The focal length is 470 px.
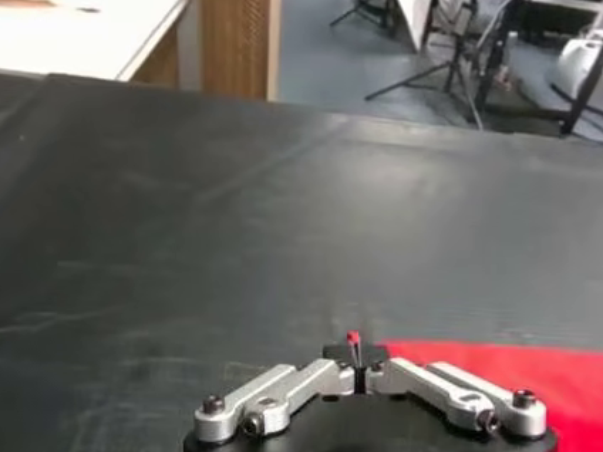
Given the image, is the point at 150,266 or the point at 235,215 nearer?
the point at 150,266

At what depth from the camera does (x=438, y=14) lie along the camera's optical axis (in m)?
2.940

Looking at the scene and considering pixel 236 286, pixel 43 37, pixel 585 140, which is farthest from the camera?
pixel 585 140

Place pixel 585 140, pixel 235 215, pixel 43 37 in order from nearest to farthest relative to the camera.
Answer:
1. pixel 235 215
2. pixel 43 37
3. pixel 585 140

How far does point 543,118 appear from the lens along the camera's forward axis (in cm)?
228.0

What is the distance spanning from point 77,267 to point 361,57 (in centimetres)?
267.9

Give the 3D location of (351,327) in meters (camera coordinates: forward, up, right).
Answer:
(0.233, -0.051, 0.026)

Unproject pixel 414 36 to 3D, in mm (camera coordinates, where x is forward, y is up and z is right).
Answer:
(2787, 1138, 682)

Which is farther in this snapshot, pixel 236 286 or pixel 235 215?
pixel 235 215

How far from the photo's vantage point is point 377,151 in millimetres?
360

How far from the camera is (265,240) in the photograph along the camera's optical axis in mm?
274

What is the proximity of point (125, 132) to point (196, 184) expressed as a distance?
0.077m

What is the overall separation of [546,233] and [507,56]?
3.076 m

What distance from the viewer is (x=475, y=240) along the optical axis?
29.3 cm

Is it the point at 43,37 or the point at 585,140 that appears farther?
the point at 585,140

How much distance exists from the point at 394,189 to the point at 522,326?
0.126 metres

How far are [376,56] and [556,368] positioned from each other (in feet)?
9.008

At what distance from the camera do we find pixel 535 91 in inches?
101.92

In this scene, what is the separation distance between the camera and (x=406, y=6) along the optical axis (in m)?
2.719

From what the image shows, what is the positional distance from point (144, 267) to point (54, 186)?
0.293 ft

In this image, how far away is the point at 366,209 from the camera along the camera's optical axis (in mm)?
305

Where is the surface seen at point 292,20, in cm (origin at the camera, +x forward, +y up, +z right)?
(304.9, 131.9, -5.4)

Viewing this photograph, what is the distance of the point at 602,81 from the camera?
2.314 meters
